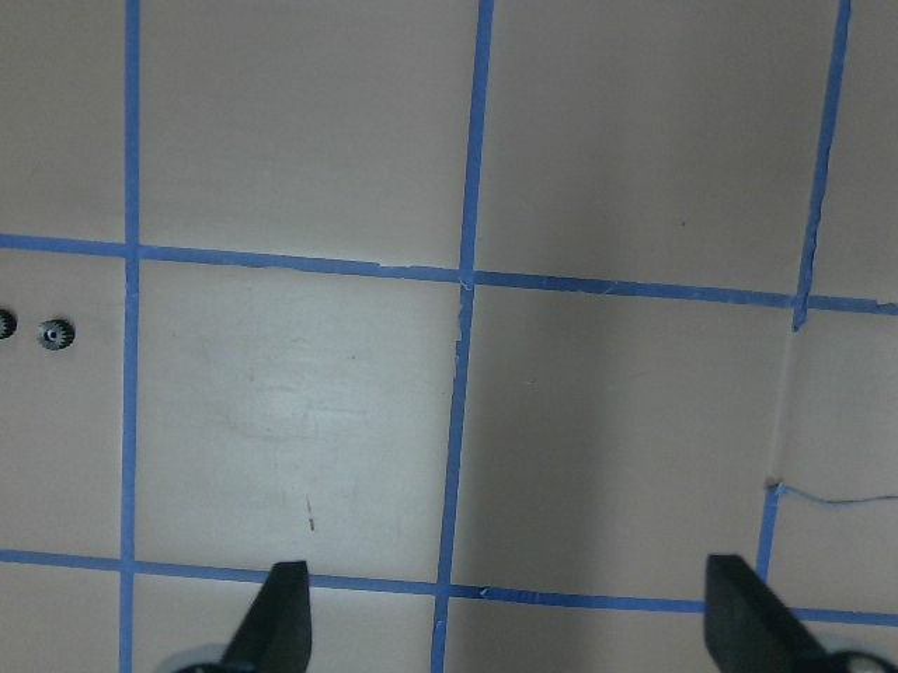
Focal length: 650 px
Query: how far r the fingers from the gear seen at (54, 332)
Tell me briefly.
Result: Estimated at 0.434 m.
